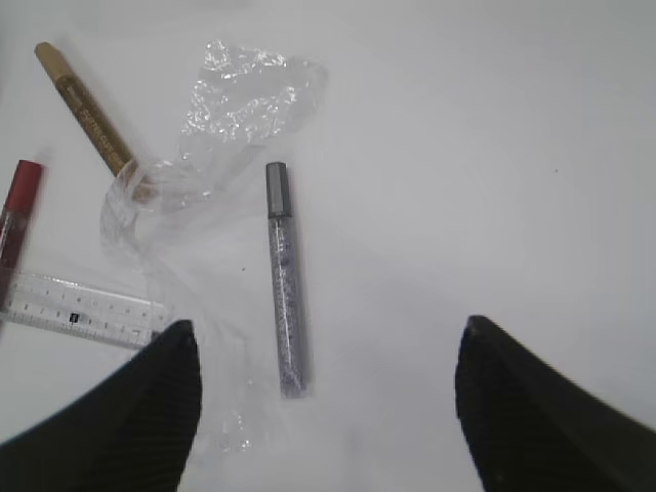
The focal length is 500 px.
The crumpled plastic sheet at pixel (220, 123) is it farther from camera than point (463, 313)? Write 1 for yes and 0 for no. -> 1
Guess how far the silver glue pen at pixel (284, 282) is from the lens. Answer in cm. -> about 27.4 cm
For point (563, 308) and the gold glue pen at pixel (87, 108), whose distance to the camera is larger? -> the gold glue pen at pixel (87, 108)
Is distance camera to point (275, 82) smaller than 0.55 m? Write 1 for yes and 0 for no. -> 1
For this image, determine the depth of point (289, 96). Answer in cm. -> about 30.6 cm
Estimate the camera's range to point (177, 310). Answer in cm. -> about 29.4 cm
